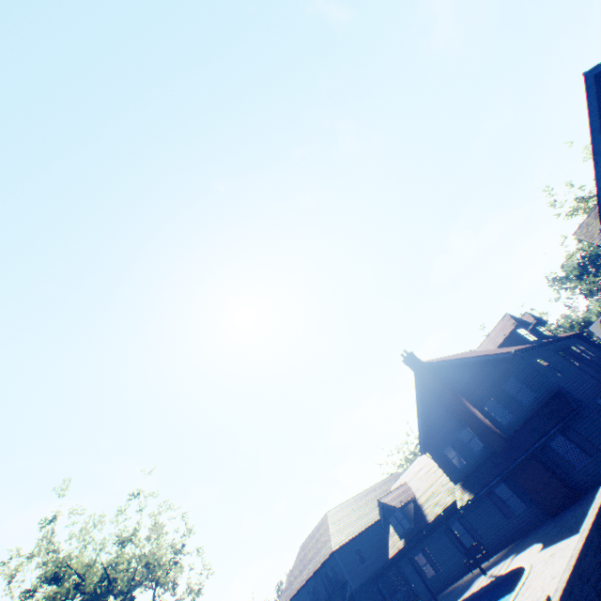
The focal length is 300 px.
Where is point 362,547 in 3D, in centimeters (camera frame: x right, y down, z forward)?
(674, 2712, 3294)

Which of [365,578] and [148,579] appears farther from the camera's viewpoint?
[148,579]

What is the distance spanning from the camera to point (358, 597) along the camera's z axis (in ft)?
95.3

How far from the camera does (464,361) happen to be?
20969 millimetres

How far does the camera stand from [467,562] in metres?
21.2

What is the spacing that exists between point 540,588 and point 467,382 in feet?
39.3

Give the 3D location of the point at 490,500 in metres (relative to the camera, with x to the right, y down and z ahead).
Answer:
(12.65, 13.27, 19.98)

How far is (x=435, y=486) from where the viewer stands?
24531mm

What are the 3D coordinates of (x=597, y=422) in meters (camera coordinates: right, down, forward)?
(15.82, 6.47, 16.00)

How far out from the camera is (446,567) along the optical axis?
22.3m

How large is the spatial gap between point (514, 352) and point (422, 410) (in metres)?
8.47

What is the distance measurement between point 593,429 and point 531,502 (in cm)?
602

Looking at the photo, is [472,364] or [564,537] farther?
[472,364]

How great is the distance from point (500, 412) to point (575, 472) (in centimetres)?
822

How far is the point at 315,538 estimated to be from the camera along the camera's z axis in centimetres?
3931

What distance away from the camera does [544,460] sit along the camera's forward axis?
17.8 m

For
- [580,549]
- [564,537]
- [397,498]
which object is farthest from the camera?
[397,498]

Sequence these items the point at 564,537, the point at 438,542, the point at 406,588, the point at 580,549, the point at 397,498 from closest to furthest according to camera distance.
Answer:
the point at 580,549, the point at 564,537, the point at 438,542, the point at 397,498, the point at 406,588

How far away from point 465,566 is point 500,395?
505 inches

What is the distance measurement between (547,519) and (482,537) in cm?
494

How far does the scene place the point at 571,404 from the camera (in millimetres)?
16078

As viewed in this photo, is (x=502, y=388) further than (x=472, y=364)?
No

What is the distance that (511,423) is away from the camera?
1911 centimetres
